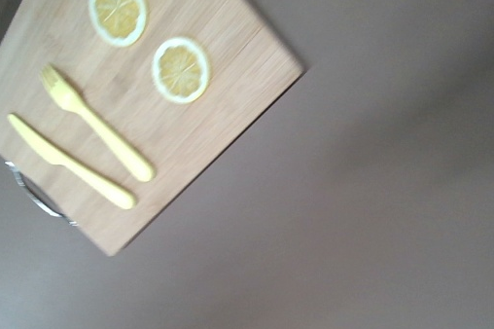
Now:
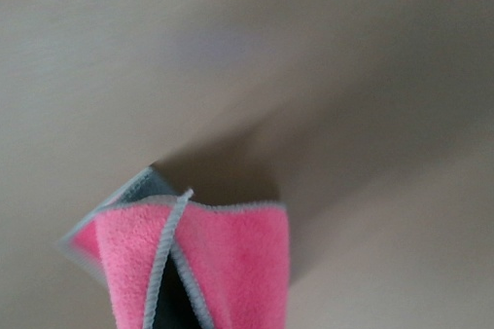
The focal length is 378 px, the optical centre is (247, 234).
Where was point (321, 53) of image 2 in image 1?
[303, 247]
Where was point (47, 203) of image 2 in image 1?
[178, 305]
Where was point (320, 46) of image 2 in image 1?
[302, 245]
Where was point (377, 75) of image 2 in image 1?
[335, 257]
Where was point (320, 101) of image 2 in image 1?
[306, 267]
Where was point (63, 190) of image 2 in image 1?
[186, 300]
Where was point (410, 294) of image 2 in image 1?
out of view
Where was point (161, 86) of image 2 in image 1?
[229, 259]
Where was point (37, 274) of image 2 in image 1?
out of view
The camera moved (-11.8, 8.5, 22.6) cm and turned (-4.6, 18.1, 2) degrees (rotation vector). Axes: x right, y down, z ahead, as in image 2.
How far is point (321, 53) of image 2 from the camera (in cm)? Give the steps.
In image 1: (303, 247)
Lens distortion: small
Without the rotation = (303, 247) rotated by (4.6, -18.1, -2) degrees = (182, 217)
Shift in y = 217 - 53 = 164 px
Pixels from centre = 217 - 234 = -17 px
Depth = (focal length · move down - pixels from centre · move ahead) / shift = (378 · 8.5 - (-17) · 22.6) / 164 = (3213 - (-384.2)) / 164 = 3597.2 / 164 = 21.9 cm
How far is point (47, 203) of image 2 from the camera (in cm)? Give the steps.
In image 1: (178, 305)
Lens distortion: small
Without the rotation = (178, 305) rotated by (4.6, -18.1, -2) degrees = (47, 285)
Shift in y = 285 - 203 = 82 px
Pixels from centre = 285 - 234 = 51 px
Depth = (focal length · move down - pixels from centre · move ahead) / shift = (378 · 8.5 - 51 · 22.6) / 82 = (3213 - 1152.6) / 82 = 2060.4 / 82 = 25.1 cm
